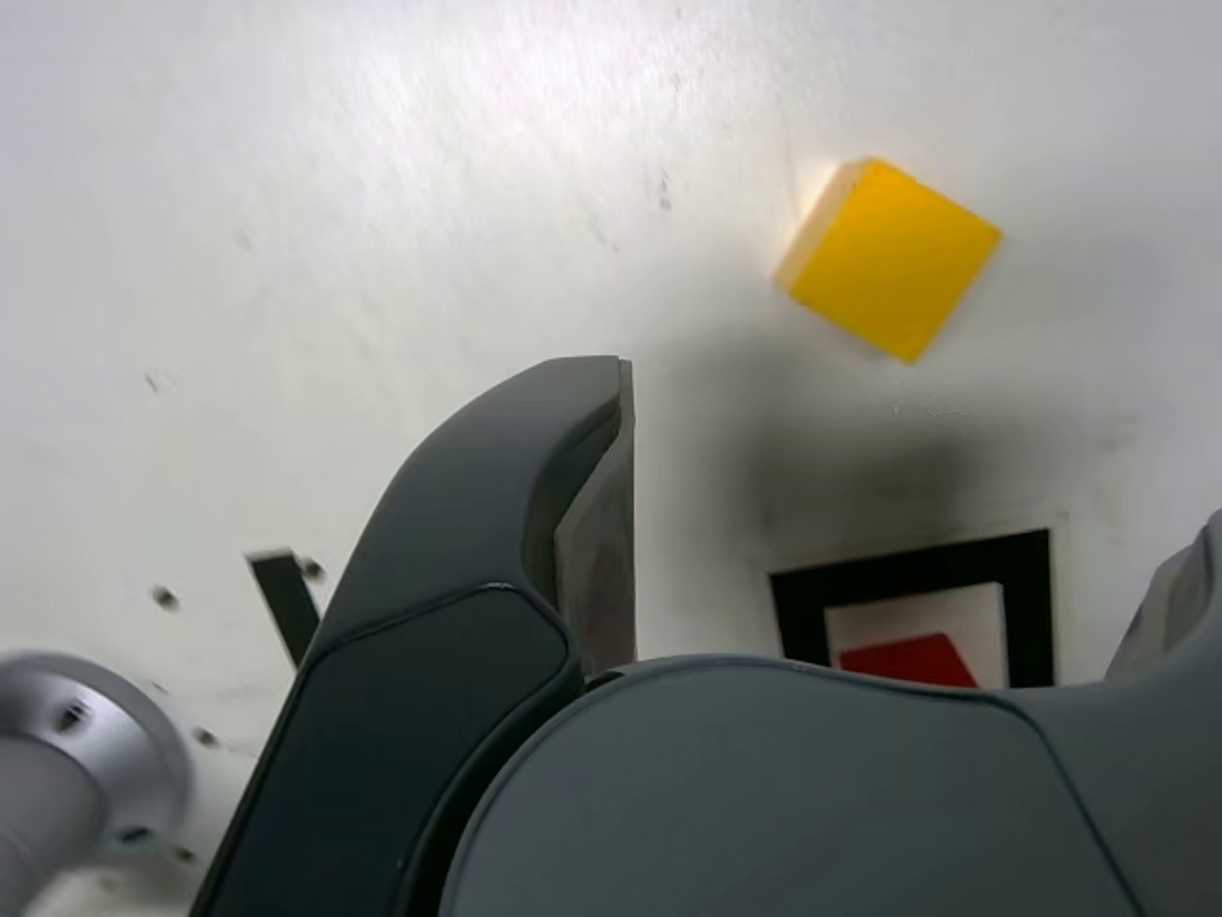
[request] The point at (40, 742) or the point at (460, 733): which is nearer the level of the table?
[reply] point at (40, 742)
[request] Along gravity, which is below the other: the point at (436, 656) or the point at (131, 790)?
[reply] point at (131, 790)
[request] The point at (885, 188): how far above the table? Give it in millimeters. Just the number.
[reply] 29
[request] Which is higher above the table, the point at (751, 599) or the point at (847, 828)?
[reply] point at (847, 828)
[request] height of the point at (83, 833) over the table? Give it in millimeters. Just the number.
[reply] 27
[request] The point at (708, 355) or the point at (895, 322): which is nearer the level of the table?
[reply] point at (708, 355)
